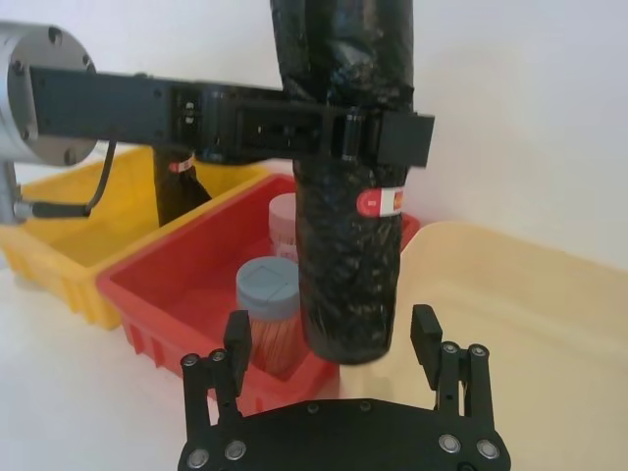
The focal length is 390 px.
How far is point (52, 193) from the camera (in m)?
0.405
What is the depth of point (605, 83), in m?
0.283
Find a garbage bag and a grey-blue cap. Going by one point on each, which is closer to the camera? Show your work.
Garbage bag: pixel (180, 191), depth ≈ 41.5 cm
Grey-blue cap: pixel (267, 280), depth ≈ 27.4 cm
Depths: 27.4 < 41.5
Answer: grey-blue cap
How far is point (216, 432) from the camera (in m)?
0.105
